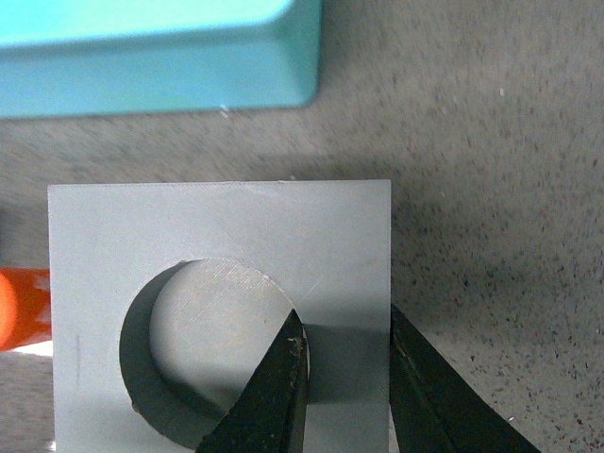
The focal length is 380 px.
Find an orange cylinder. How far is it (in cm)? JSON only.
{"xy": [24, 287], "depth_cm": 19.5}
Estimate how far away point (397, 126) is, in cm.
23.3
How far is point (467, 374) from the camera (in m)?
0.21
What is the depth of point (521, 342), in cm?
20.7
